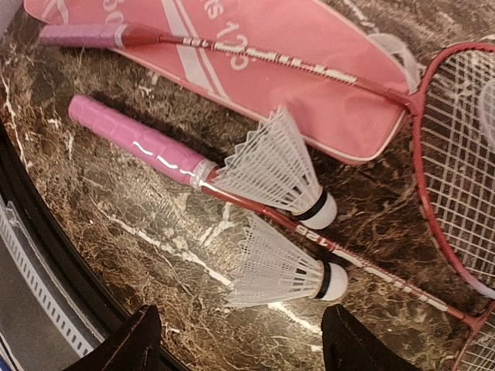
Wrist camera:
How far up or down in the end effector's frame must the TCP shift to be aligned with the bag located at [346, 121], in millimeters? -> It's 56 mm up in the gripper's frame.
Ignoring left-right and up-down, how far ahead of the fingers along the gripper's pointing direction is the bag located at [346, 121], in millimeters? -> About 101 mm along the axis.
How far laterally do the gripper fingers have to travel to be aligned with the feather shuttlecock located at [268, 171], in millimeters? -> Around 14 mm to the right.
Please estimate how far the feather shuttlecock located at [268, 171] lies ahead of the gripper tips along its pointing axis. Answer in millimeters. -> 63 mm forward.
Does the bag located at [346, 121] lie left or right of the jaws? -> Right, I think.
